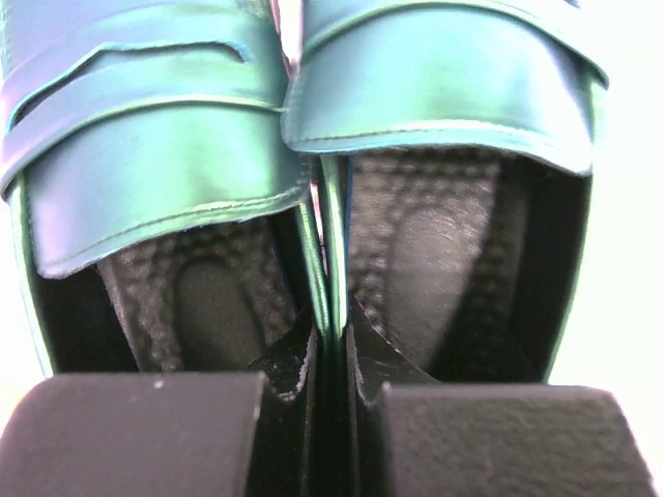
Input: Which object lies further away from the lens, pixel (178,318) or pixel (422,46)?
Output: Pixel (178,318).
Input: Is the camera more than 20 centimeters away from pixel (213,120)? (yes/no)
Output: No.
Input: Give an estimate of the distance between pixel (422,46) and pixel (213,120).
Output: Approx. 5.1 centimeters.
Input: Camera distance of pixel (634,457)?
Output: Approx. 3.0 centimeters.
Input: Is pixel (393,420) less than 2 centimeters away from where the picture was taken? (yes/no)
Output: No.
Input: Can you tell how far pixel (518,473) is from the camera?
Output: Approx. 2.9 centimeters.
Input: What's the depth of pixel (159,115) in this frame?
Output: Approx. 9.5 centimeters.
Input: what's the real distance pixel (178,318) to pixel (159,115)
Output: Approx. 8.0 centimeters.
